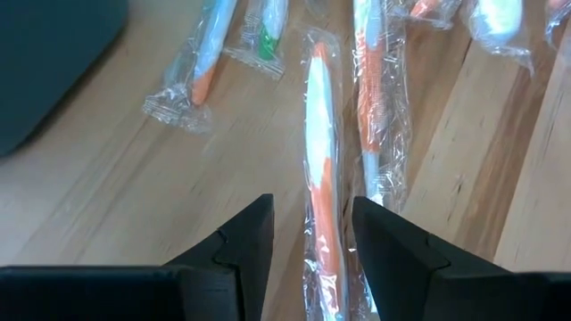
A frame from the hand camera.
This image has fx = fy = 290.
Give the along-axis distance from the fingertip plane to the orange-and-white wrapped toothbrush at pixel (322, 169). 25 millimetres
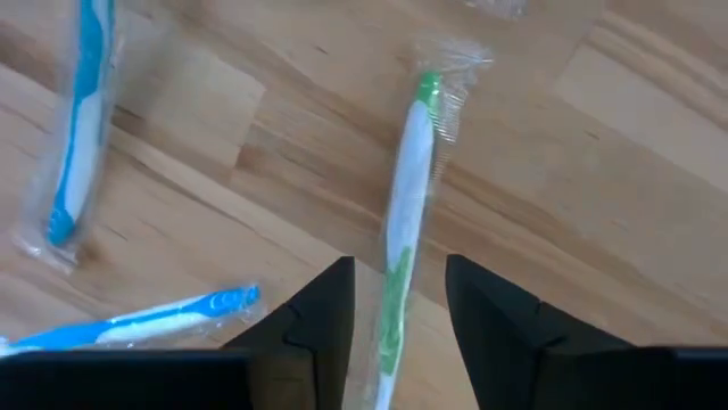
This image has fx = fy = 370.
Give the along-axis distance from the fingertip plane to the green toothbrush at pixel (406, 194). 27 millimetres
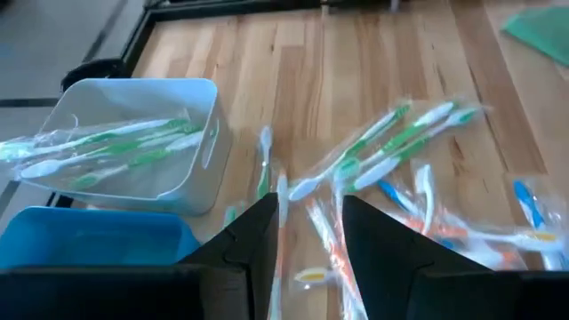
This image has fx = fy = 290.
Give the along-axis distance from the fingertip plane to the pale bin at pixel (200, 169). 167 millimetres
